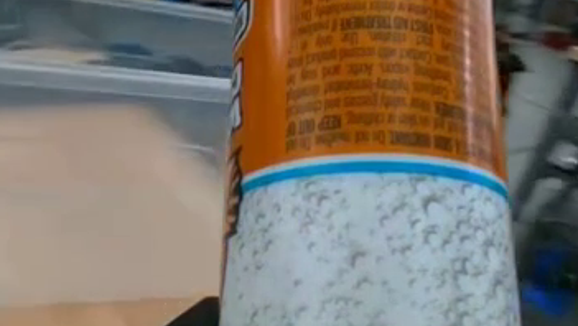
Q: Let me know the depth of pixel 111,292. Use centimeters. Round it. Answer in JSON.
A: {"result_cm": 32}
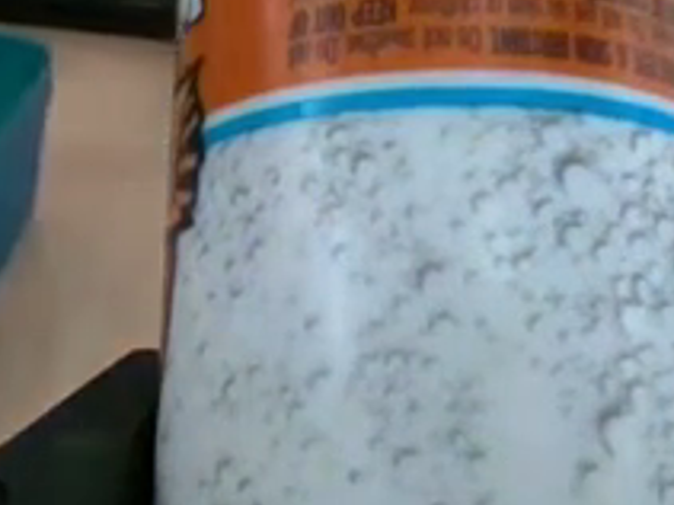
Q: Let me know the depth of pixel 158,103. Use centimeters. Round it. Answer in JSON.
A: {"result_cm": 52}
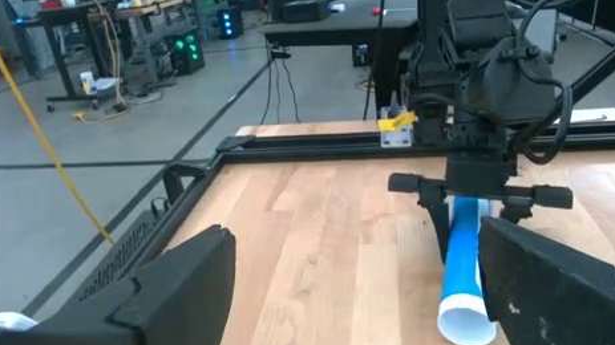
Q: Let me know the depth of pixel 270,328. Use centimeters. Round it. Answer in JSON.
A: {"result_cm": 43}
